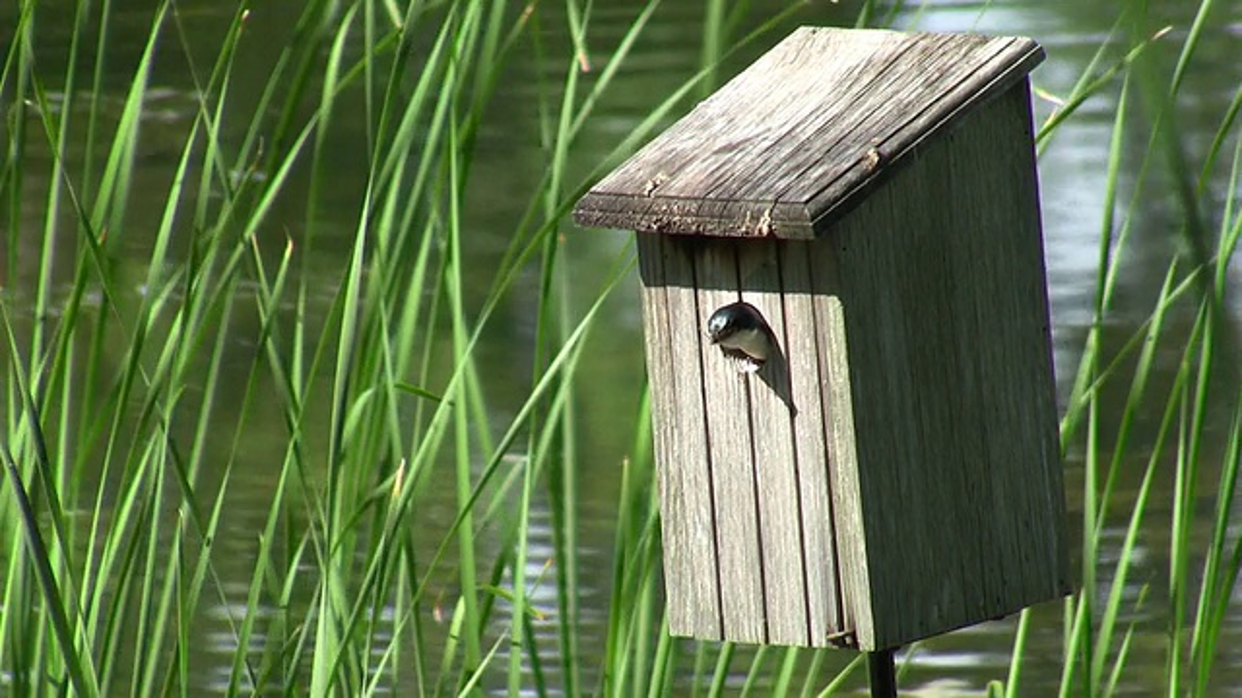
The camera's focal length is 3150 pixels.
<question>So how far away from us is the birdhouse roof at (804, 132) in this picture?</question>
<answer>About 6.2 ft from the camera.</answer>
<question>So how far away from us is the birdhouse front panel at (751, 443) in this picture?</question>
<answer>About 6.3 ft from the camera.</answer>
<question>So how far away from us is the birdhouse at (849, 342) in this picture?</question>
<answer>About 6.1 ft from the camera.</answer>
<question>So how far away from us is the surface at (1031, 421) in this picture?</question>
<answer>About 6.5 ft from the camera.</answer>
